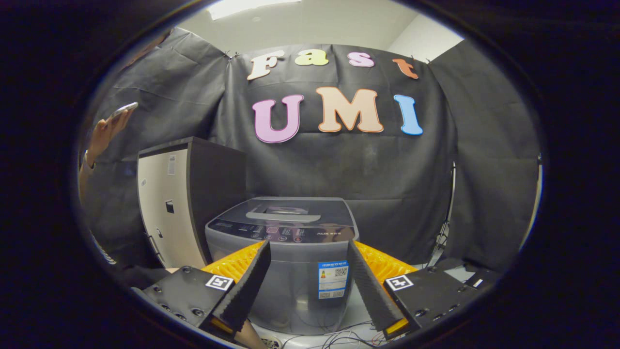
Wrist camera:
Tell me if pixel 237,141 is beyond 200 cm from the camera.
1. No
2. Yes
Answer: 1.
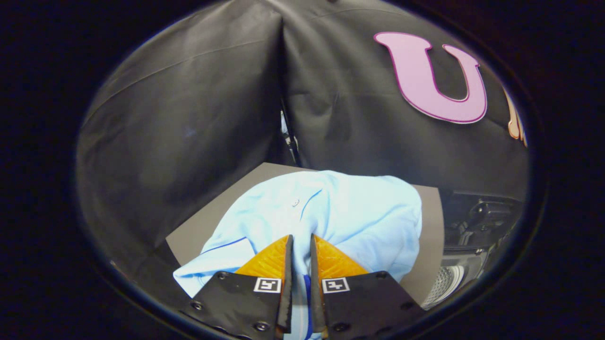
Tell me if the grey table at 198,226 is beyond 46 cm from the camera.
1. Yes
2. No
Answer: 2.
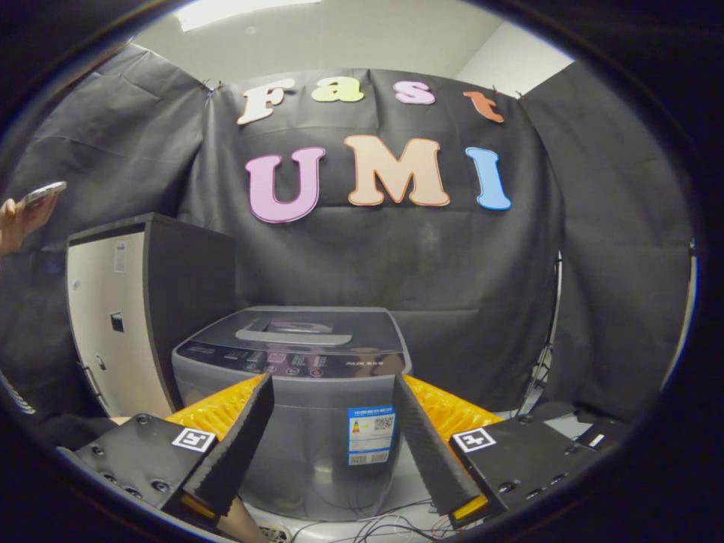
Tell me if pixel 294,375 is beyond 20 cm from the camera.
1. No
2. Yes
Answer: 2.
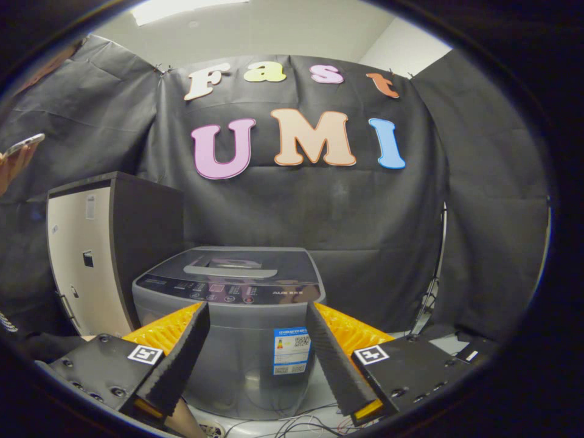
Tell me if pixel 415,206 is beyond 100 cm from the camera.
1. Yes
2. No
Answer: 2.
